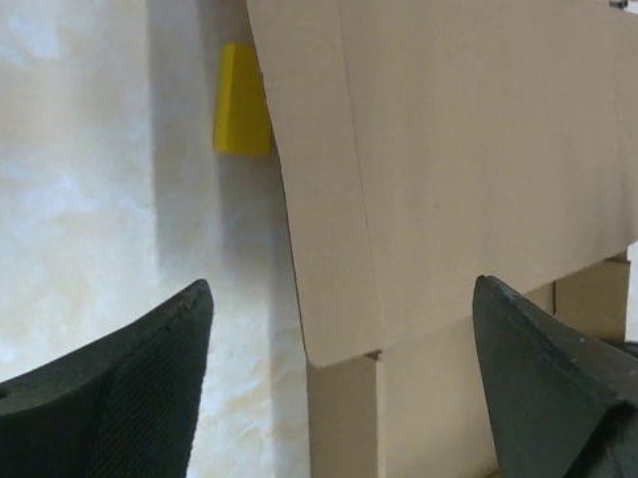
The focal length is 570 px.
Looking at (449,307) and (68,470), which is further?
(449,307)

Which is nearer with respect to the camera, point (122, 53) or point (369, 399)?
point (122, 53)

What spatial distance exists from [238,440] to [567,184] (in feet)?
0.830

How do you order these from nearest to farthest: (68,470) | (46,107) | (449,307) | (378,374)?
(68,470)
(46,107)
(378,374)
(449,307)

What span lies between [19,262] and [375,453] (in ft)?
0.613

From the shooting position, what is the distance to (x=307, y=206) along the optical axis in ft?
0.796

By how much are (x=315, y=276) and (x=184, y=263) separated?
7.1cm

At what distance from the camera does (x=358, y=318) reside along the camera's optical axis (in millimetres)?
262

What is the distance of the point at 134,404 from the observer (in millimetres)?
93

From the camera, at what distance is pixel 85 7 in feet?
0.758

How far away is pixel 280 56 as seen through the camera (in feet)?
0.780

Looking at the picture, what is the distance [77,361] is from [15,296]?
0.545 ft

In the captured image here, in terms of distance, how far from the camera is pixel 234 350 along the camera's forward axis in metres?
0.303

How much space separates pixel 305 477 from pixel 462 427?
14.4cm

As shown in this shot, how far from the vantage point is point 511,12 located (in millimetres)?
321

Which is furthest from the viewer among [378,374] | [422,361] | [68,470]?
[422,361]

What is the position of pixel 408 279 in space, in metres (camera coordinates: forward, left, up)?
(0.284, -0.045, -0.020)

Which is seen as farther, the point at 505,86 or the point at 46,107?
the point at 505,86

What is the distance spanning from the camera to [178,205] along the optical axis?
0.271 metres

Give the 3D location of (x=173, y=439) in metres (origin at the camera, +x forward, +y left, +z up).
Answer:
(0.113, 0.028, -0.039)

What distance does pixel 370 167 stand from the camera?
10.44 inches

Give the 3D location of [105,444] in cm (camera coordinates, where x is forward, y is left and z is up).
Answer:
(8.2, 3.0, -2.9)

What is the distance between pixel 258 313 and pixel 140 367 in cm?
21.3
